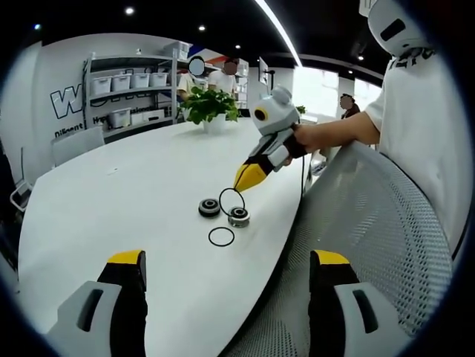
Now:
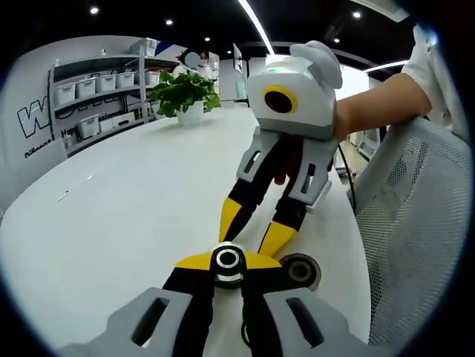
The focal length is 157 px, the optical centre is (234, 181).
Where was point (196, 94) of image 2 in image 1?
[219, 108]
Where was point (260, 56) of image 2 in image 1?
[288, 67]
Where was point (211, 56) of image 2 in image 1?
[241, 63]
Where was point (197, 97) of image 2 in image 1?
[220, 111]
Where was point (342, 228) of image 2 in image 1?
[282, 208]
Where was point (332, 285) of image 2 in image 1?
[259, 228]
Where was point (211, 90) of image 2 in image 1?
[232, 105]
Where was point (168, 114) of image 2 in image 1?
[196, 122]
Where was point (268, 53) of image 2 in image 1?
[296, 64]
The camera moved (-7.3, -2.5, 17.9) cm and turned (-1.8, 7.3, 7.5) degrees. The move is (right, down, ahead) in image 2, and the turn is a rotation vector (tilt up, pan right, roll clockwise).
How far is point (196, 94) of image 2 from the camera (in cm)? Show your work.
Match in image 1: (219, 108)
Lens distortion: too large to triangulate
Depth ≈ 64.0 cm
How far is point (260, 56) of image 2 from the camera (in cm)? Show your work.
Match in image 1: (288, 67)
Lens distortion: too large to triangulate
Depth ≈ 425.3 cm
